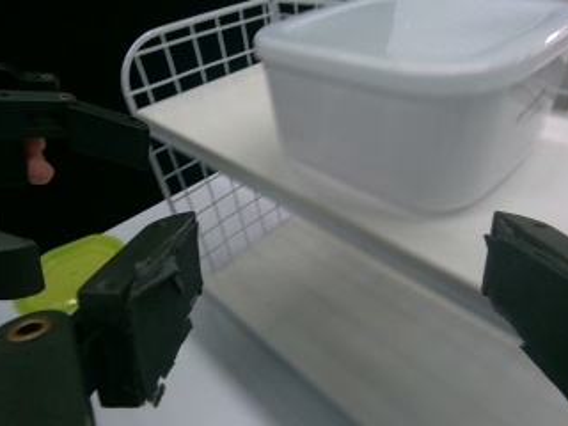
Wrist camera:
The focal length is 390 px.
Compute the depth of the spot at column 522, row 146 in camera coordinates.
166mm
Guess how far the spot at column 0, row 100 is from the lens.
183mm
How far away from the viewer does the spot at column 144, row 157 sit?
208mm
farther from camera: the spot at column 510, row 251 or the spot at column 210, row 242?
The spot at column 210, row 242
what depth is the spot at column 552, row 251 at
73mm
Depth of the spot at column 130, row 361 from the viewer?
70mm
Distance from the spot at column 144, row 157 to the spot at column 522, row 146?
185mm
